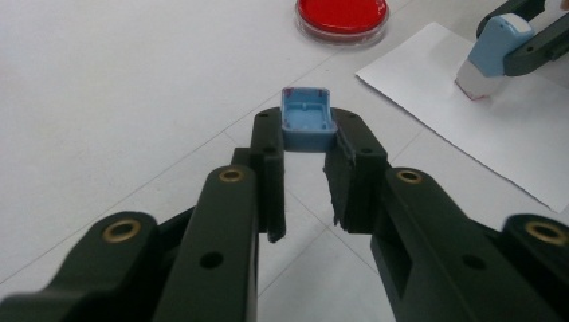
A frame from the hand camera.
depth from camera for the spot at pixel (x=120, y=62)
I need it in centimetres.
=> 23.2 cm, roughly.
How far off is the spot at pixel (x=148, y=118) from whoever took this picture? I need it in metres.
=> Approximately 0.200 m.
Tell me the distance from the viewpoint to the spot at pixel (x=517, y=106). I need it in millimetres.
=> About 203 mm.
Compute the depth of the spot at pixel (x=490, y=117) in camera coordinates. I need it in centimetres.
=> The depth is 19.8 cm.
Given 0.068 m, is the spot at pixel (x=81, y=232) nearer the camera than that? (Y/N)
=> N
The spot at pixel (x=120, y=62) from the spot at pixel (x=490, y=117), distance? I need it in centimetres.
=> About 28.0 cm, straight-line.
